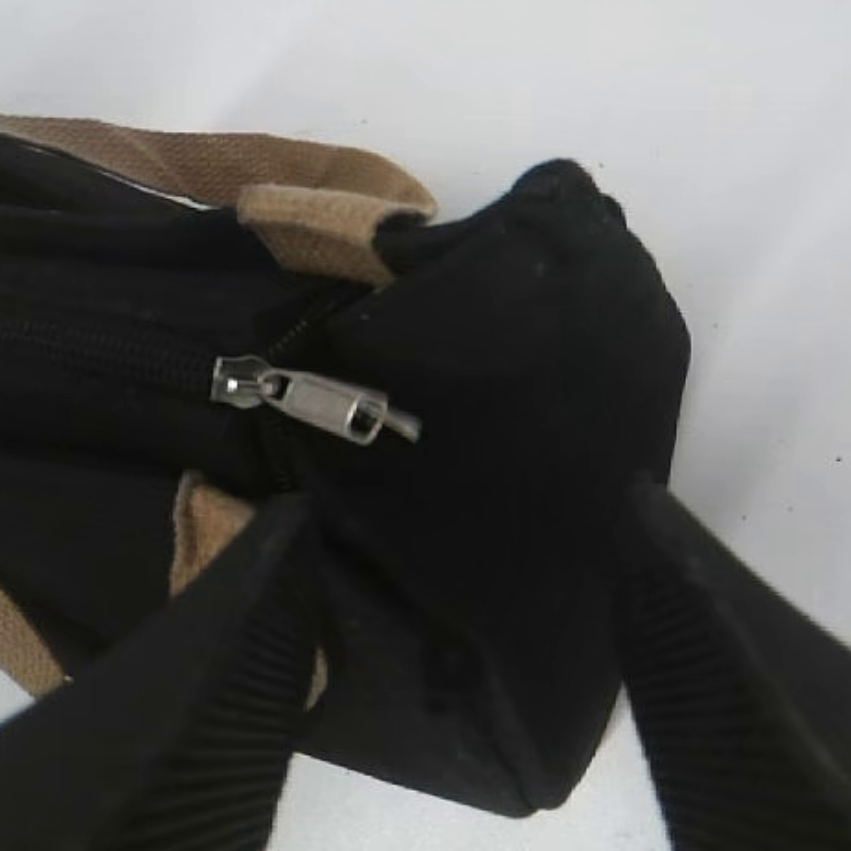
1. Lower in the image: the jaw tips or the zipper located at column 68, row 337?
The jaw tips are lower in the image.
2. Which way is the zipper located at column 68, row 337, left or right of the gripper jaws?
Going by the photo, left.
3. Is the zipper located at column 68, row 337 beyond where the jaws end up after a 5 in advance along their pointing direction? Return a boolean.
false
